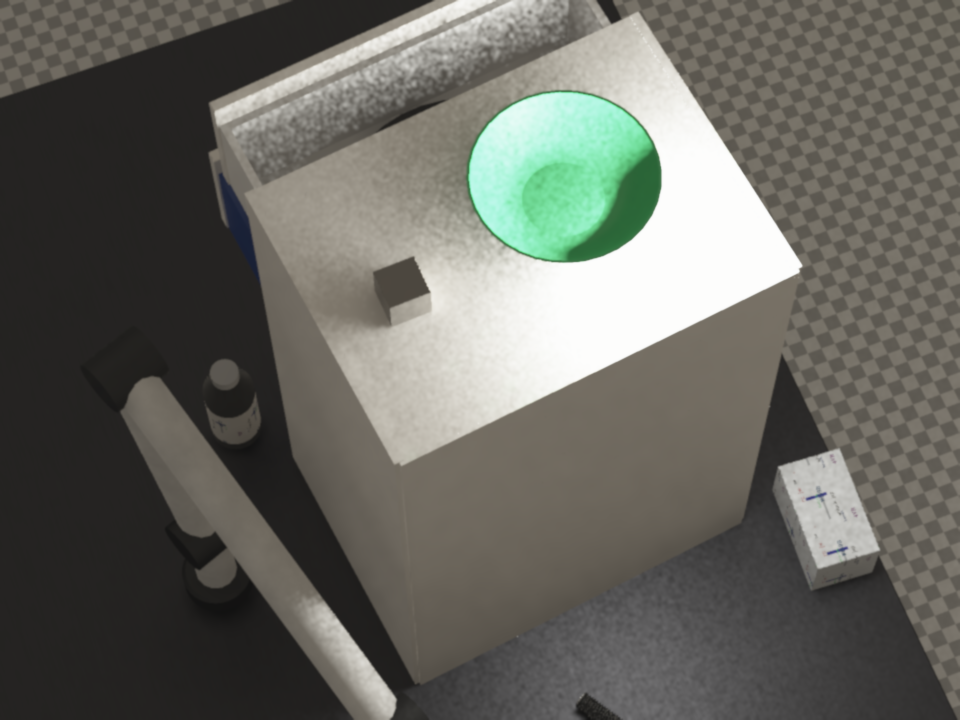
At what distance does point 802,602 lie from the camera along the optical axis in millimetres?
2880

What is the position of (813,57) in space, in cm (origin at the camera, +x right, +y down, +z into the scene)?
(52.5, -47.6, 423.0)

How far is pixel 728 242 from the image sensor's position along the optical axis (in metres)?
2.364

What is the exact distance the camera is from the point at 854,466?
12.943 ft

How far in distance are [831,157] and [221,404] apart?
5.174ft

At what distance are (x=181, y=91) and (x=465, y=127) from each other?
0.811m

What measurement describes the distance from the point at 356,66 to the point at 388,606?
593 mm

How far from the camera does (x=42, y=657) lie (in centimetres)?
286.1

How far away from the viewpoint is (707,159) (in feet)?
7.869

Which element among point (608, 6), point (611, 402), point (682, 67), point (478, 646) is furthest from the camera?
point (682, 67)

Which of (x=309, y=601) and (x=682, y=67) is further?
(x=682, y=67)

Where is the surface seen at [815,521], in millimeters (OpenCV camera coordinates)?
(355, 171, 2844)

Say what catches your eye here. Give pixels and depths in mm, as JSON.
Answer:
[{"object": "bowl", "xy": [564, 176], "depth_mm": 2388}, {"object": "bottle", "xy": [231, 405], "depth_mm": 2858}]

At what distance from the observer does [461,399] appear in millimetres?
2304

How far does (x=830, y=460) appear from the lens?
9.426 feet

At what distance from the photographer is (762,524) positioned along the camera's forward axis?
291.7 cm

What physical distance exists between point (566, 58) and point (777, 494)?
26.67 inches
